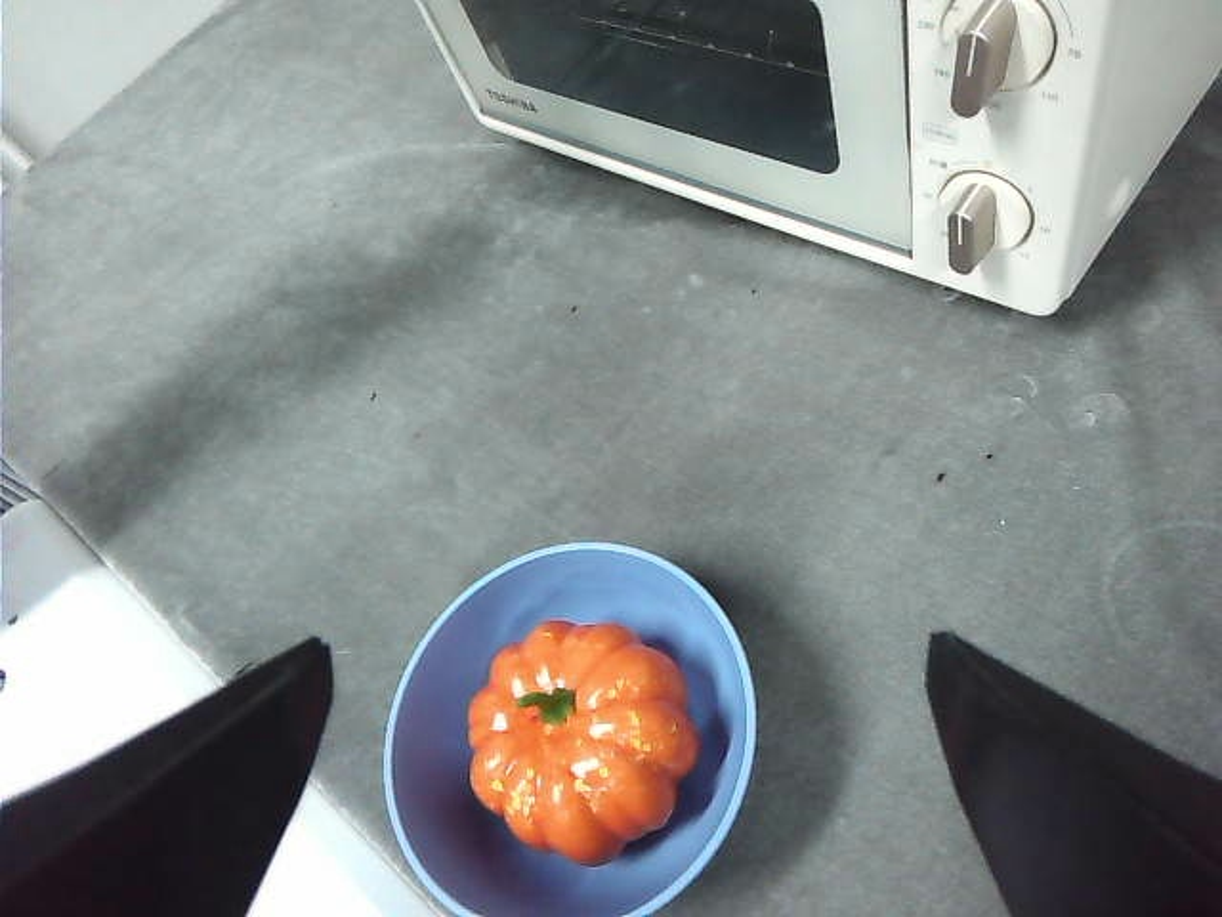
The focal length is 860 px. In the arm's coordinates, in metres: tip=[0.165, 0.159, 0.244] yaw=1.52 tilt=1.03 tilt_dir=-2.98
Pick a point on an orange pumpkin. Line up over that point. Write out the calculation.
Orange pumpkin: at (583, 736)
Going straight down, the gripper lands at: (833, 906)
Offset right in the picture ≈ -0.070 m
Offset up in the picture ≈ 0.045 m
Picture right, in the arm's axes = (cos(yaw), sin(yaw)) = (cos(1.52), sin(1.52)) = (0.051, 0.999)
Picture up, in the arm's axes = (-sin(yaw), cos(yaw)) = (-0.999, 0.051)
Move = offset right × picture right + offset up × picture up = -0.070 × (0.051, 0.999) + 0.045 × (-0.999, 0.051) = (-0.049, -0.068) m
New position = tip + move = (0.165, 0.159) + (-0.049, -0.068) = (0.116, 0.091) m
Distance to move = √((-0.049)² + (-0.068)²) = 0.084 m
Lined up before the move (within 0.02 m)? 0.084 ≥ 0.02, so no
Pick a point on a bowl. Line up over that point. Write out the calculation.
Bowl: at (461, 849)
Going straight down, the gripper lands at: (833, 906)
Offset right in the picture ≈ -0.123 m
Offset up in the picture ≈ 0.018 m
Picture right, in the arm's axes = (cos(yaw), sin(yaw)) = (cos(1.52), sin(1.52)) = (0.051, 0.999)
Picture up, in the arm's axes = (-sin(yaw), cos(yaw)) = (-0.999, 0.051)
Move = offset right × picture right + offset up × picture up = -0.123 × (0.051, 0.999) + 0.018 × (-0.999, 0.051) = (-0.024, -0.122) m
New position = tip + move = (0.165, 0.159) + (-0.024, -0.122) = (0.141, 0.037) m
Distance to move = √((-0.024)² + (-0.122)²) = 0.124 m
Lined up before the move (within 0.02 m)? 0.124 ≥ 0.02, so no
